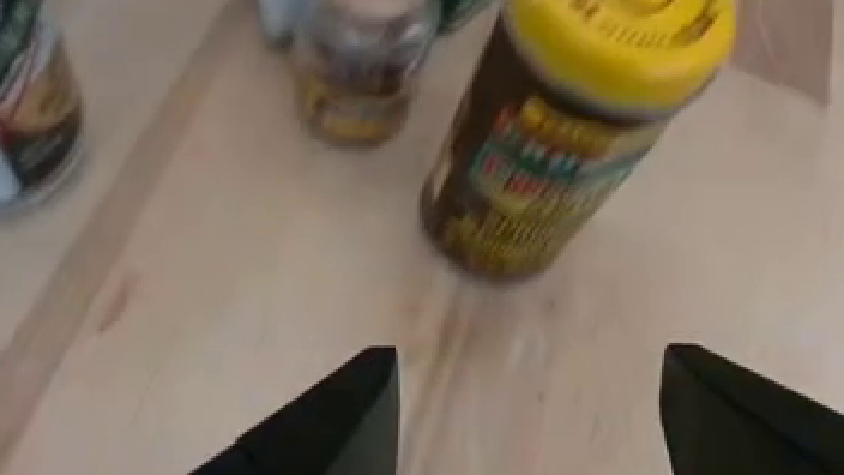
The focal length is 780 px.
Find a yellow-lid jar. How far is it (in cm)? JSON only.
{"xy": [617, 27], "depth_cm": 16.7}
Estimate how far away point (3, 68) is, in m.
0.183
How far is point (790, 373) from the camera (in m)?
0.289
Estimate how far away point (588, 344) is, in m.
0.272
